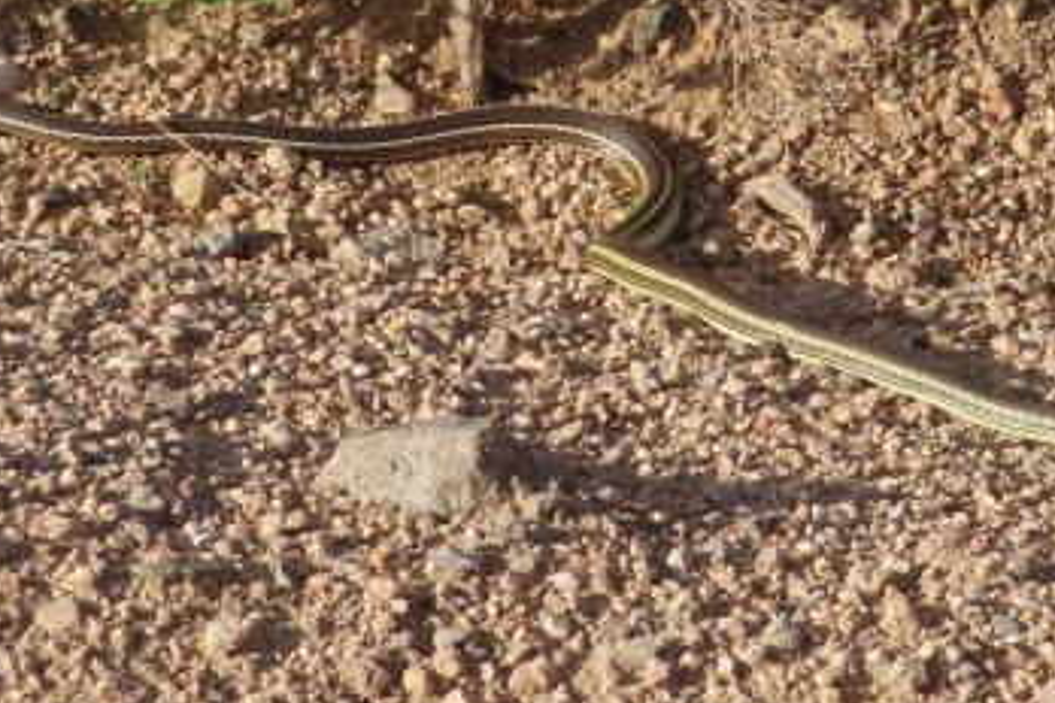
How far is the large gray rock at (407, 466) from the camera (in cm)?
511.7
